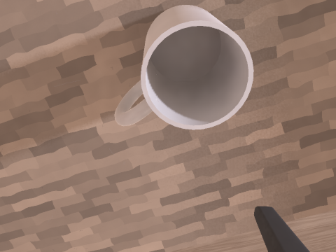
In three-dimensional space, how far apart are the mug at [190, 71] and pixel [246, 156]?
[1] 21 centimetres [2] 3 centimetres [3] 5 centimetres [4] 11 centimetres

4

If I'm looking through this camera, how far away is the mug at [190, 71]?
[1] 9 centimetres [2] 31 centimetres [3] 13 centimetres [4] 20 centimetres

2

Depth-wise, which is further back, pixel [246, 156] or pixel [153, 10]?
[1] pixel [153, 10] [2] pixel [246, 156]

2

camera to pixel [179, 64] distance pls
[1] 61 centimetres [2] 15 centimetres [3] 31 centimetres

3

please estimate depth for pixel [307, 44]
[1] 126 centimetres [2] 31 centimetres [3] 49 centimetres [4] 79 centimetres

2

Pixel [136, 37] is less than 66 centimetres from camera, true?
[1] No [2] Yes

2

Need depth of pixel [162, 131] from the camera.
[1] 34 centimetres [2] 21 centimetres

1

